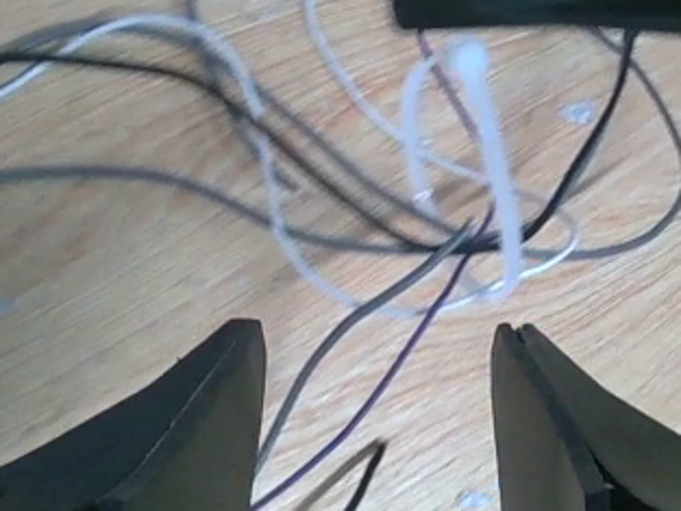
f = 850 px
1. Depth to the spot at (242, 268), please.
23.8 centimeters
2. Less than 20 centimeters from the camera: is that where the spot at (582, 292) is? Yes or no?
no
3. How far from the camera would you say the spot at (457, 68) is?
28.1 centimeters
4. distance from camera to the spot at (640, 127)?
31.7 centimeters
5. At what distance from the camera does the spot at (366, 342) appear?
25.3 centimeters
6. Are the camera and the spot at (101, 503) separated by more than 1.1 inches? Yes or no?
yes
